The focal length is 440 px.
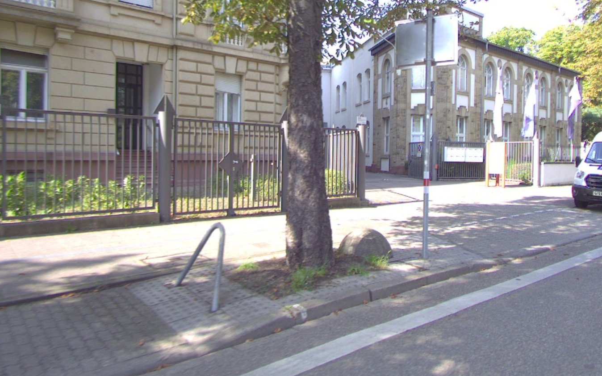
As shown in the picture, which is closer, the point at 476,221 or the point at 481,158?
the point at 476,221

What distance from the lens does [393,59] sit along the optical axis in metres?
7.65

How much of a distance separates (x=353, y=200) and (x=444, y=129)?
14.7m

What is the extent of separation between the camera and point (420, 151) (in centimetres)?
2190

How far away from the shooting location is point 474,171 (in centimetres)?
2143

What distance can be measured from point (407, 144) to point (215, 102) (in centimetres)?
1291

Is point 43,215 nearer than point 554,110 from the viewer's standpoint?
Yes

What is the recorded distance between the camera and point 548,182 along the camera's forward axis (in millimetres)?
18997

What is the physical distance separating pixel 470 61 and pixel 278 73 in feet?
46.7

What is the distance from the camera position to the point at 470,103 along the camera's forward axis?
25.9 metres

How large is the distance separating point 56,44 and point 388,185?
12.0 m

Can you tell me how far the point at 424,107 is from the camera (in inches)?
971

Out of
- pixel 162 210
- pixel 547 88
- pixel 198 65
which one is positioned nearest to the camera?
pixel 162 210

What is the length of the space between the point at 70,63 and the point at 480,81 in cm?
2252

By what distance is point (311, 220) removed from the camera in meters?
9.19

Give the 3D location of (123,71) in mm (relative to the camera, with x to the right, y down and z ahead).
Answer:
(-6227, -3944, 15419)

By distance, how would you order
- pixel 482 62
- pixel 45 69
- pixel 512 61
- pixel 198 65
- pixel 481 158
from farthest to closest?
pixel 512 61 > pixel 482 62 > pixel 481 158 > pixel 198 65 > pixel 45 69

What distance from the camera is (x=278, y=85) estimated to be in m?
17.0

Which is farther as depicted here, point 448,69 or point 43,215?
point 448,69

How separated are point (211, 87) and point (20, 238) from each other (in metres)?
9.30

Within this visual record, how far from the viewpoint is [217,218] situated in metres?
9.04

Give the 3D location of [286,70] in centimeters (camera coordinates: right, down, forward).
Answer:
(-54, -439, 1694)

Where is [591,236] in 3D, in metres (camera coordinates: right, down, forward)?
(5.71, 0.92, 8.76)
